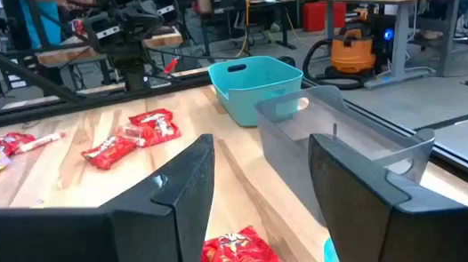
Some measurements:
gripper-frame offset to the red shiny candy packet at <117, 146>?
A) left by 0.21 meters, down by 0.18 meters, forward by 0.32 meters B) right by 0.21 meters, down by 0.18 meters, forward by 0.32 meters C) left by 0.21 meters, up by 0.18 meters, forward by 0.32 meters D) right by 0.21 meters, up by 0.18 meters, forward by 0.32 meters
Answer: A) left by 0.21 meters, down by 0.18 meters, forward by 0.32 meters
